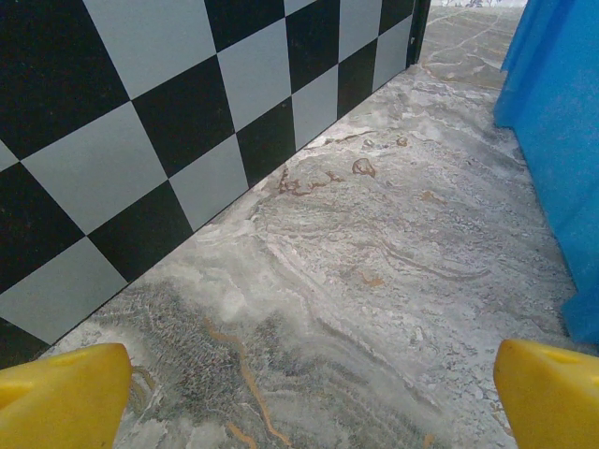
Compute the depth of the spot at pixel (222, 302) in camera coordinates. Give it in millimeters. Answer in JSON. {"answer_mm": 169}
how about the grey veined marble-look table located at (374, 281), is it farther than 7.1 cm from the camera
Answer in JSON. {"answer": true}
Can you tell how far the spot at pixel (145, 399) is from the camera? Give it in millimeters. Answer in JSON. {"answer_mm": 145}
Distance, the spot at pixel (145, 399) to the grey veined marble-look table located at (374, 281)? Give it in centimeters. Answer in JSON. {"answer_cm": 10.9}
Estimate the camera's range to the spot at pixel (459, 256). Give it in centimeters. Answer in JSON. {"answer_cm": 17.8}
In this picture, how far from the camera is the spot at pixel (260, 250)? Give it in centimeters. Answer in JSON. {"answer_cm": 18.6}
